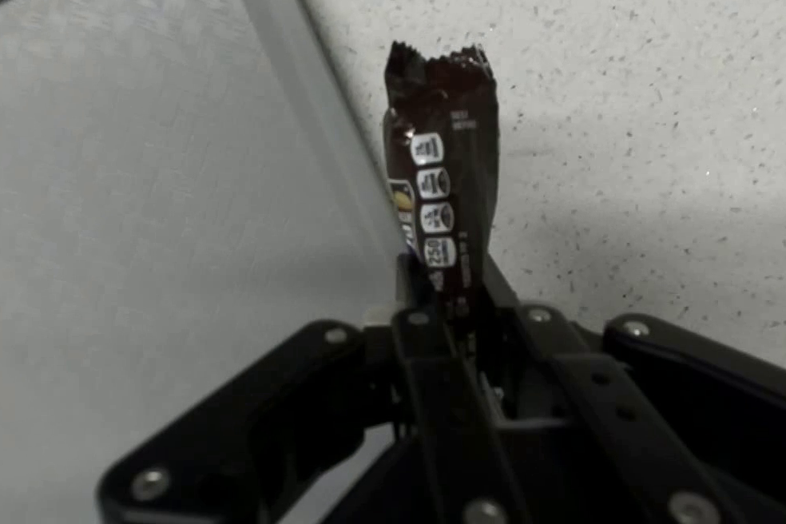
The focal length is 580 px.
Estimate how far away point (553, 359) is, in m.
0.104
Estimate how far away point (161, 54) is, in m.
0.233
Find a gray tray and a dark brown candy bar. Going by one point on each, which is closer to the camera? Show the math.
Gray tray: at (101, 217), depth ~ 25.0 cm
Dark brown candy bar: at (442, 101), depth ~ 13.2 cm
Compare the depths: 13.2 < 25.0
Answer: dark brown candy bar
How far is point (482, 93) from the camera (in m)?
0.134
